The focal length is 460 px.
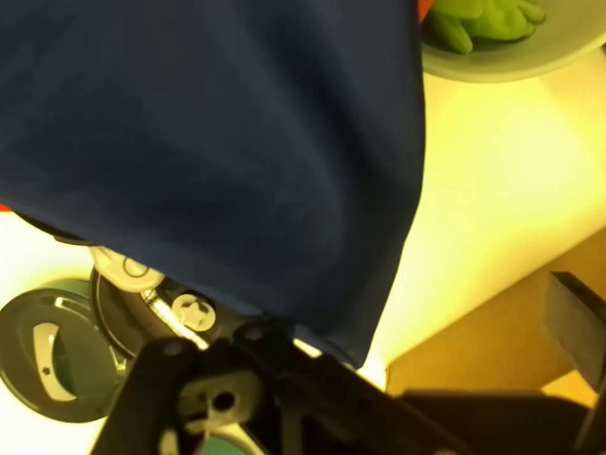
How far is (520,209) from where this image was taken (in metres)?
0.309

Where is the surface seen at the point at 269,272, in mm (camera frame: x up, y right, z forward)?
(-14, -11, 150)

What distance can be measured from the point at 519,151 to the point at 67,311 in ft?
1.099

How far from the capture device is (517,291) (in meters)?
0.308

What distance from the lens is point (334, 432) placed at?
0.082 metres

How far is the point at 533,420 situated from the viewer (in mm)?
86

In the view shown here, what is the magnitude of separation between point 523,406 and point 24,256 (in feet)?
1.252

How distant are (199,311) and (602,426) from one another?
28.3 cm

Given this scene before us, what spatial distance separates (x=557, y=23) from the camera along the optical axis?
225mm

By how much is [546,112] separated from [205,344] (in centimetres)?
27.9

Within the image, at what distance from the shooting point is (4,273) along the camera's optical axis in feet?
1.240

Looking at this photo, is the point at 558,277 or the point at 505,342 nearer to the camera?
the point at 558,277

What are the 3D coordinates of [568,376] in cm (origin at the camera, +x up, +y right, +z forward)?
(-7.0, 12.6, 21.2)

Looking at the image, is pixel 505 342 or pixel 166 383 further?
pixel 505 342

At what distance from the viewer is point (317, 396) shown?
0.284 feet

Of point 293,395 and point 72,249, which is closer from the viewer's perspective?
point 293,395

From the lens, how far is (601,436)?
71 millimetres

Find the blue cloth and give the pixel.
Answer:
(206, 158)
